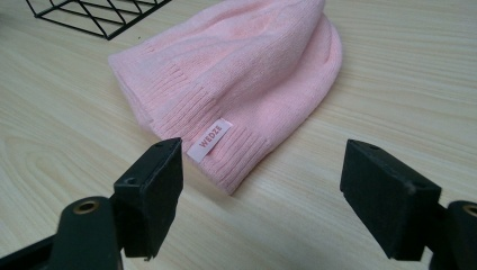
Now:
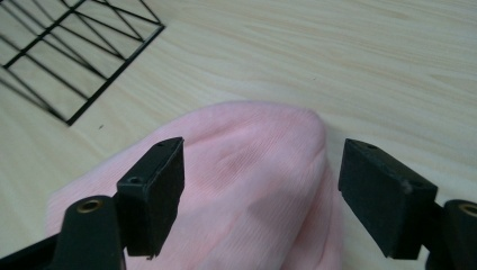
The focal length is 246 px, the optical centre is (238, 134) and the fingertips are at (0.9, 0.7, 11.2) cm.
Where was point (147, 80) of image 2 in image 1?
[177, 13]
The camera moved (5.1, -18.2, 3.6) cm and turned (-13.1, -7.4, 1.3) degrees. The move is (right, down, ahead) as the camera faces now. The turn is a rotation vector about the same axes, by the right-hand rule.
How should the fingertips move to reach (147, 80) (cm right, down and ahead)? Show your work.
Same point in image 1: (177, 13)
Lens distortion: small
With the camera's turn undone = (177, 13) rotated by (13.1, 7.4, -1.3) degrees = (199, -61)
Parallax in y = -61 - 80 = -141 px
Pixels from centre = -61 - 134 = -195 px
Depth = (focal length × move down - pixels from centre × move ahead) / parallax = (246 × (-18.2) - (-195) × 3.6) / (-141) = (-4477.2 - (-702)) / (-141) = -3775.2 / (-141) = 26.8 cm
Right of the camera = (x - centre x) × depth / focal length = (147 - 238) × 26.8 / 246 = -9.9 cm
Down from the camera = (y - centre y) × depth / focal length = (80 - 134) × 26.8 / 246 = -5.9 cm
Offset = (right, down, depth) - fingertips = (-9.9, -5.9, 26.8) - (0.9, 0.7, 11.2) = (-10.8, -6.6, 15.6) cm
If I closed now, would that point be between the fingertips? no
